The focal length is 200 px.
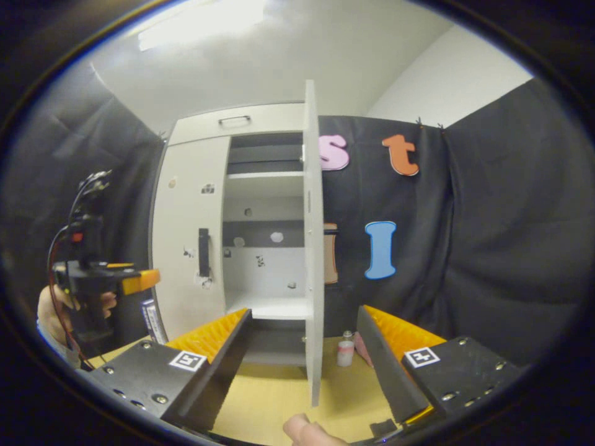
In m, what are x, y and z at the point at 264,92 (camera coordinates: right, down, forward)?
(-0.398, -1.757, 1.867)

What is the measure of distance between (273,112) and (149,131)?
897 mm

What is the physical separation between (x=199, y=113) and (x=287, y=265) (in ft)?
2.629

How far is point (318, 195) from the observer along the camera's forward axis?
27.8 centimetres

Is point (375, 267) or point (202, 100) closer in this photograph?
point (375, 267)

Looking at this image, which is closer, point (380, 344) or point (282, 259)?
point (380, 344)

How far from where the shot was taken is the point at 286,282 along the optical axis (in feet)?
2.707

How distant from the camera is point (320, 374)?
23.5 cm

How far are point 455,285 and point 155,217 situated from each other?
134.9cm

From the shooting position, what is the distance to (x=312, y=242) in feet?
0.931

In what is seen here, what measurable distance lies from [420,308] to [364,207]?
704 mm

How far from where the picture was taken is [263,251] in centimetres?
83.5

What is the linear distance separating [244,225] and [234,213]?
7.5 cm

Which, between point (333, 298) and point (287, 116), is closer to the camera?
point (287, 116)

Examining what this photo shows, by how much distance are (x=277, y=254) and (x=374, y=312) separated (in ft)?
2.372

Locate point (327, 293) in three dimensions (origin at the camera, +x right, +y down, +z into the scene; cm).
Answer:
(14.1, 37.8, 88.3)

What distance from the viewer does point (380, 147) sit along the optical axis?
3.007 feet

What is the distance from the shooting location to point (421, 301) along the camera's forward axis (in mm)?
839

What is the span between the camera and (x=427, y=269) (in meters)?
0.837

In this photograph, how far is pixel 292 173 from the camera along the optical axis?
1.763 feet

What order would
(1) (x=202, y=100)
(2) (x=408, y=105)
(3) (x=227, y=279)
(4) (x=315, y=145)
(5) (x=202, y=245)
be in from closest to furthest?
(4) (x=315, y=145) < (5) (x=202, y=245) < (3) (x=227, y=279) < (2) (x=408, y=105) < (1) (x=202, y=100)

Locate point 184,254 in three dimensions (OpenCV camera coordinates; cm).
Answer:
(-33.3, 10.4, 51.1)

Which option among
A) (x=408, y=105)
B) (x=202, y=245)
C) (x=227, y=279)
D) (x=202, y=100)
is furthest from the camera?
(x=202, y=100)
